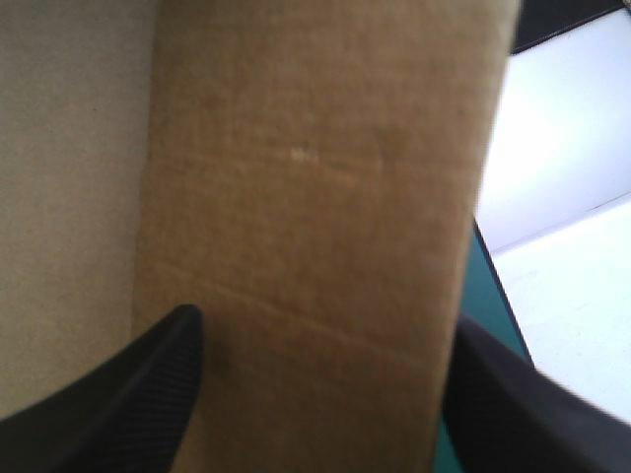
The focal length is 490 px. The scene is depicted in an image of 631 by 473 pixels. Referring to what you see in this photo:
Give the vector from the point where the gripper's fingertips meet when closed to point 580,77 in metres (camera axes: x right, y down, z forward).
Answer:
(0.238, -0.154, 0.319)

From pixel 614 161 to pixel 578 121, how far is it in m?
0.047

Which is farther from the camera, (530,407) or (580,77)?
(580,77)

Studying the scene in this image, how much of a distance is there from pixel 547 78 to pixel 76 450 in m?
0.472

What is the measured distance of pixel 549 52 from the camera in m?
0.443

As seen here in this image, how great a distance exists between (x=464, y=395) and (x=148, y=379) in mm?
56

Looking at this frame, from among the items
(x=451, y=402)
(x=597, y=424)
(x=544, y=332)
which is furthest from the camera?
(x=544, y=332)

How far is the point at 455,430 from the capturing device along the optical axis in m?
0.088

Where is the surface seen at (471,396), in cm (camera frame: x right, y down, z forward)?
(2.8, 3.2, 8.6)

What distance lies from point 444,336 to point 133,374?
5.9 cm

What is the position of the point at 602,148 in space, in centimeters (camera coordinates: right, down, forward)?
(25.7, -5.8, 43.8)

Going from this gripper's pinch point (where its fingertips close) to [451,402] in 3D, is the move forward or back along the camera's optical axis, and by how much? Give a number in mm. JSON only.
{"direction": "back", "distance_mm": 26}

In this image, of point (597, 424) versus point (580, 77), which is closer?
point (597, 424)

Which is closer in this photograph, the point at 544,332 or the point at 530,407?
the point at 530,407

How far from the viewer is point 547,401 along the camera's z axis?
79 millimetres

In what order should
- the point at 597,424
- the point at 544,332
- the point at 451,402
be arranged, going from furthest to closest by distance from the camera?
the point at 544,332
the point at 451,402
the point at 597,424

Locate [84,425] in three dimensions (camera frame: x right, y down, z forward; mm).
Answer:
(-32, 30, 69)

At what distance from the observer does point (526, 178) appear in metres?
0.439

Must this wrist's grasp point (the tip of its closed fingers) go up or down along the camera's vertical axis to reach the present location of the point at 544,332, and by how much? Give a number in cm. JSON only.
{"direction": "down", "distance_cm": 6.9}

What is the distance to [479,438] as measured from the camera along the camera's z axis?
0.076m

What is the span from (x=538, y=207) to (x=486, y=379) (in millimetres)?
391

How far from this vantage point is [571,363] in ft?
1.350

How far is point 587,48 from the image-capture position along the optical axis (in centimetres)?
44.4

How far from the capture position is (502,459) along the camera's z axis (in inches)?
2.63

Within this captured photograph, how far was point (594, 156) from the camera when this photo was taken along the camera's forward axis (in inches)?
17.22

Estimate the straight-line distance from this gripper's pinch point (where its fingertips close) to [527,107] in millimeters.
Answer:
391
